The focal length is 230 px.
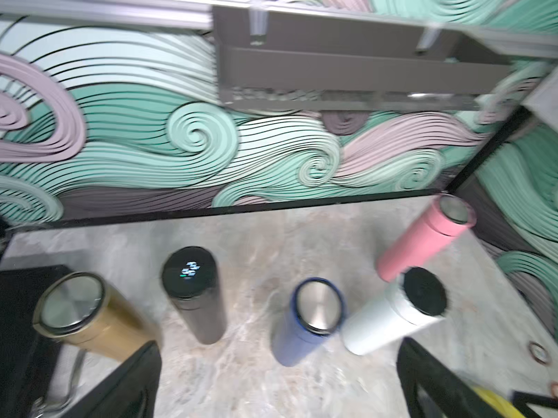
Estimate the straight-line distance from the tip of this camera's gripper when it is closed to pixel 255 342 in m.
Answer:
0.39

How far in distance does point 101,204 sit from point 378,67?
2.008ft

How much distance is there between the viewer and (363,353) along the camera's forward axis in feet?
1.42

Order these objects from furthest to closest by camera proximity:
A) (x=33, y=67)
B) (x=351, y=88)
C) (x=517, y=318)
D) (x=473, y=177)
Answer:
1. (x=473, y=177)
2. (x=517, y=318)
3. (x=33, y=67)
4. (x=351, y=88)

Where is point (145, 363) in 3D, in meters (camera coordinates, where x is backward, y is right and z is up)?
(-0.082, -0.047, -0.051)

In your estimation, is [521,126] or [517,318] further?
[521,126]

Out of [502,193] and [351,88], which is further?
[502,193]

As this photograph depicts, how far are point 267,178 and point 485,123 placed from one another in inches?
23.08

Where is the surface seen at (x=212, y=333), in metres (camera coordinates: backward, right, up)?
(-0.374, -0.108, -0.187)

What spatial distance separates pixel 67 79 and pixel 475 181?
3.205ft

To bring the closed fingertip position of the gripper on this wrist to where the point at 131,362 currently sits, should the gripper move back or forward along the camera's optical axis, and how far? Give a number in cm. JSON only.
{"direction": "back", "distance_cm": 1.7}

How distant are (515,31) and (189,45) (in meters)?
0.57

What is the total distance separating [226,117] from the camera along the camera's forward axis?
0.46 metres

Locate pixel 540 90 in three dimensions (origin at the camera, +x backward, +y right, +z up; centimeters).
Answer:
(-49.2, 54.4, 23.2)

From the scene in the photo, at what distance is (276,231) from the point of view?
584 millimetres

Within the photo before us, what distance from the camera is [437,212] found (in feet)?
1.24

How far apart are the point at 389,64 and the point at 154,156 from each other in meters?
0.45

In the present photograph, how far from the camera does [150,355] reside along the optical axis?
8.4 centimetres

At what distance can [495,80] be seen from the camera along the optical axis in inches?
12.90

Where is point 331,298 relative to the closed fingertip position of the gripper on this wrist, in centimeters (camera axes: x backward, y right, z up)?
(-17.5, 6.0, -4.5)

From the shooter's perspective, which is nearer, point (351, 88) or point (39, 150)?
point (351, 88)

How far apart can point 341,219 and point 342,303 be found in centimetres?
38.0

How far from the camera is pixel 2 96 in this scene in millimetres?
355

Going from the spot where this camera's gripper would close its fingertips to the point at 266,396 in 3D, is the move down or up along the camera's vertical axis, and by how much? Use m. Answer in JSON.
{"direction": "down", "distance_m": 0.243}

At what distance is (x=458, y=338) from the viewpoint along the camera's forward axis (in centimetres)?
48.2

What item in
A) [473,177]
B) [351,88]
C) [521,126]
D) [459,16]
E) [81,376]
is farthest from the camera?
[473,177]

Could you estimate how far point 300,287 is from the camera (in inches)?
10.72
